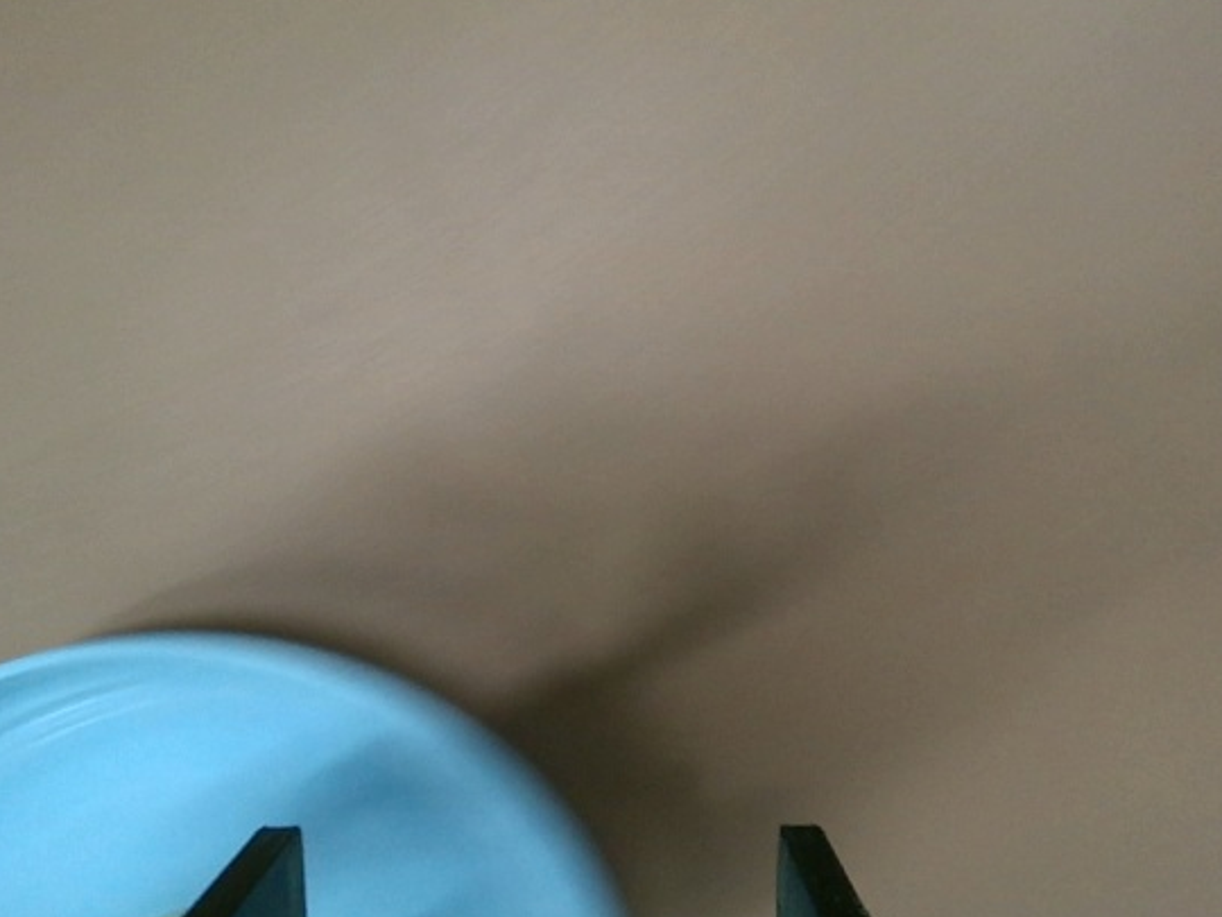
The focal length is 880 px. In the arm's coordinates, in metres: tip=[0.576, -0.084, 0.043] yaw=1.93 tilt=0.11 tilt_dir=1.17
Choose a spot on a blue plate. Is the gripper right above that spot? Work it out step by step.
Blue plate: at (59, 798)
Where the gripper would land: (538, 739)
Gap right in the image: about -0.109 m
Gap up in the image: about -0.005 m
Image right, in the arm's axes = (cos(yaw), sin(yaw)) = (cos(1.93), sin(1.93)) = (-0.352, 0.936)
Image up, in the arm's axes = (-sin(yaw), cos(yaw)) = (-0.936, -0.352)
Move = gap right * image right + gap up * image up = -0.109 * (-0.352, 0.936) + (-0.005) * (-0.936, -0.352) = (0.043, -0.100) m
New position = tip + move = (0.576, -0.084) + (0.043, -0.100) = (0.619, -0.184) m
Length of the move = sqrt(0.043^2 + (-0.100)^2) = 0.109 m
Lined up (within 0.02 m)? 0.109 >= 0.02, so no
